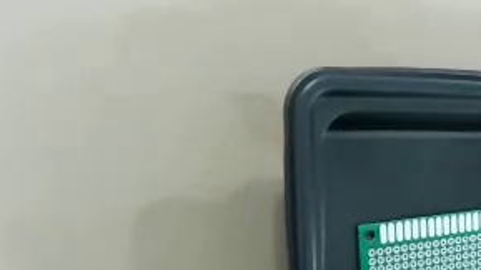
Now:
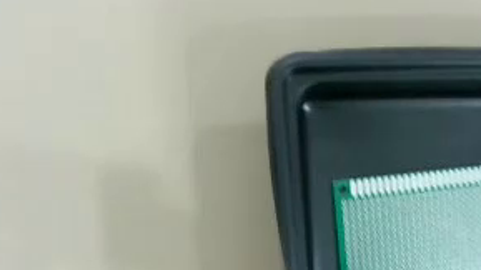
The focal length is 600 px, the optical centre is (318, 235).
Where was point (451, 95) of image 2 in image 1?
moved
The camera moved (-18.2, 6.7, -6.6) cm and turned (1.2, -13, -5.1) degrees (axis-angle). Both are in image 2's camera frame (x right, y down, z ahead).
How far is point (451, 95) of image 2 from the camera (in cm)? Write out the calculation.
Match in image 1: it moved, so can't triangulate
Depth by eye ≈ 20.8 cm
